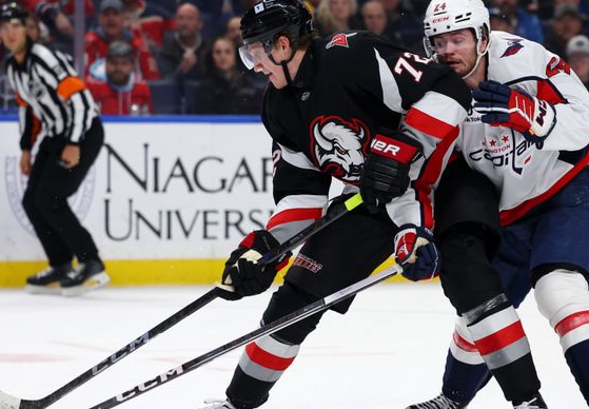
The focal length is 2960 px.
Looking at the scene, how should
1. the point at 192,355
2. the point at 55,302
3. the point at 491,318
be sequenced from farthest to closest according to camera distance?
the point at 55,302 → the point at 192,355 → the point at 491,318

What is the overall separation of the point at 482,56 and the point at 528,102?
0.37 meters

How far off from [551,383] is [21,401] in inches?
88.9

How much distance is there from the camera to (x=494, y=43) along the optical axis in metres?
6.73

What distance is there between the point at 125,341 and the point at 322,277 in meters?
4.55

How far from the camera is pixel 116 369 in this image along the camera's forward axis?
9.60 meters

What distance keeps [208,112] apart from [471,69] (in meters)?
9.75

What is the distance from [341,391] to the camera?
28.2ft

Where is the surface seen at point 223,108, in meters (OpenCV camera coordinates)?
(-0.39, -0.53, 16.41)

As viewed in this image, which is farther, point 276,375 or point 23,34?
point 23,34

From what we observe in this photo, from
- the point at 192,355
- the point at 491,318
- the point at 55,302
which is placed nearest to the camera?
the point at 491,318

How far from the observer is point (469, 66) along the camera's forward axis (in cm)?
669

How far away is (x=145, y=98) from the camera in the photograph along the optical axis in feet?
53.8

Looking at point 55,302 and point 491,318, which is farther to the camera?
point 55,302

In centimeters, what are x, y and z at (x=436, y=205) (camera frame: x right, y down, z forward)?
(33, 0, 680)

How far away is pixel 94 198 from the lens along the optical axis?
15825mm

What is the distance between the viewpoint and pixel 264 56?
22.0 ft

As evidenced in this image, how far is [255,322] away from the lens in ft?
40.6

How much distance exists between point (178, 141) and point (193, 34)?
1.16 metres

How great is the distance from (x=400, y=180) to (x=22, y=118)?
9027mm

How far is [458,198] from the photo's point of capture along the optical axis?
21.8ft

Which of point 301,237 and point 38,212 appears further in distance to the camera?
point 38,212

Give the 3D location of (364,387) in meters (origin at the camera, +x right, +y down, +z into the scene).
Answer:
(0.21, 0.54, 8.78)
